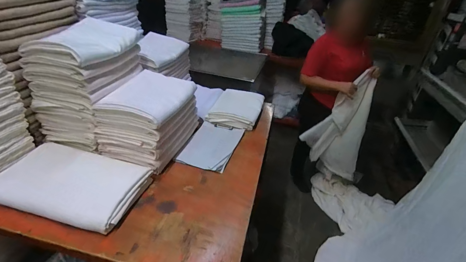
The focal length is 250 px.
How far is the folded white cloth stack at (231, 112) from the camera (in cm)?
139.9
